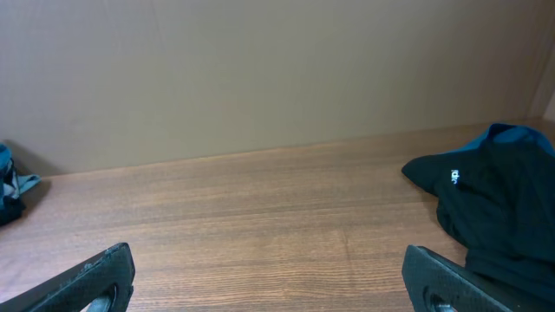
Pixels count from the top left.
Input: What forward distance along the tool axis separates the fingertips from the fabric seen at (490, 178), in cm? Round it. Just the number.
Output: 24
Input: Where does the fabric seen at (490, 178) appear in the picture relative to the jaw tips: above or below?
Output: above
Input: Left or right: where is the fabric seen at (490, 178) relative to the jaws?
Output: right
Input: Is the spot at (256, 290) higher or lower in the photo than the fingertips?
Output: lower
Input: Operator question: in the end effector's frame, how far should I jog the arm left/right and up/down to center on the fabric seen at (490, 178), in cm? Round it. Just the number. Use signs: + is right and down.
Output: 27, 10
